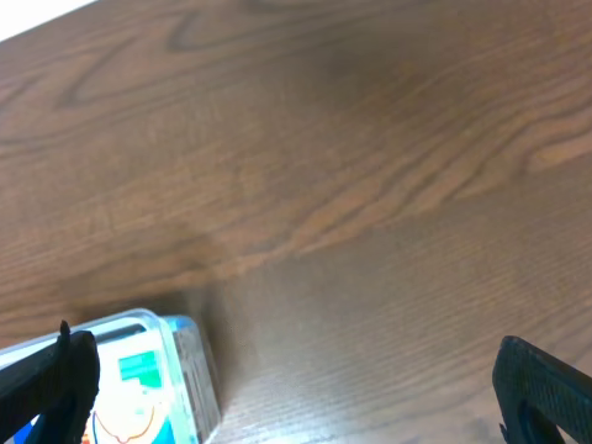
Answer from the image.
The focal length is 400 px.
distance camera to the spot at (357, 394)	35 cm
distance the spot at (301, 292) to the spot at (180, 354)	12 cm
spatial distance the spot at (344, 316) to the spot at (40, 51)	44 cm
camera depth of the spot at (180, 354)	32 cm
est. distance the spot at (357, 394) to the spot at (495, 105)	29 cm
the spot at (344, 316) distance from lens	36 cm
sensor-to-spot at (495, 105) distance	37 cm
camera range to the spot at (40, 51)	44 cm
